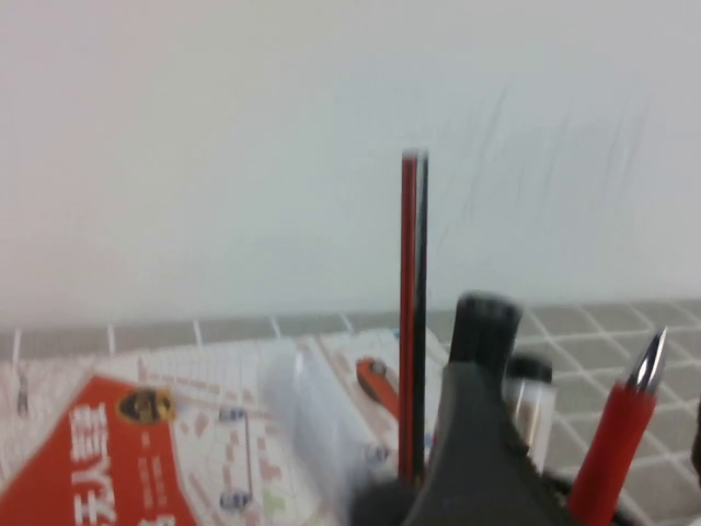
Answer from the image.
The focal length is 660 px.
Relative to the camera, the red pen seen at x=620, y=437 sits at a depth of seventeen centimetres.
Looking through the camera, pixel x=125, y=212 is about thirty-six centimetres away.
Checking pixel x=609, y=364 against pixel x=99, y=243, the farther from the camera turns out to be pixel x=609, y=364.
The red pen seen at x=620, y=437 and pixel x=103, y=389 are twenty-seven centimetres apart.
